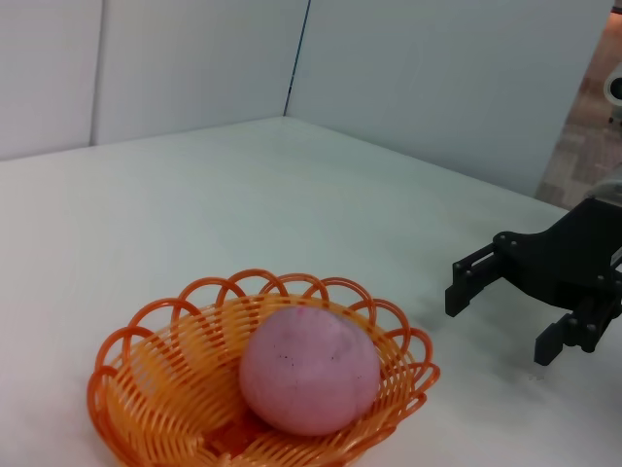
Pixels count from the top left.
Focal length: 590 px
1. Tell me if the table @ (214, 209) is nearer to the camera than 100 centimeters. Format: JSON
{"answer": true}
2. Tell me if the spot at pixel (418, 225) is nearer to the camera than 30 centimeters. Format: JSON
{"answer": false}
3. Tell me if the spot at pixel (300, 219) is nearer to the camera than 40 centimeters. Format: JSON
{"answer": false}
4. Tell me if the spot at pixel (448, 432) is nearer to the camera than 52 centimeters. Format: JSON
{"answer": true}
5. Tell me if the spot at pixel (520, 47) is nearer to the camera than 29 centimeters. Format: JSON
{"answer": false}
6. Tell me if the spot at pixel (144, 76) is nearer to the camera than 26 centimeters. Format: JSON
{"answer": false}
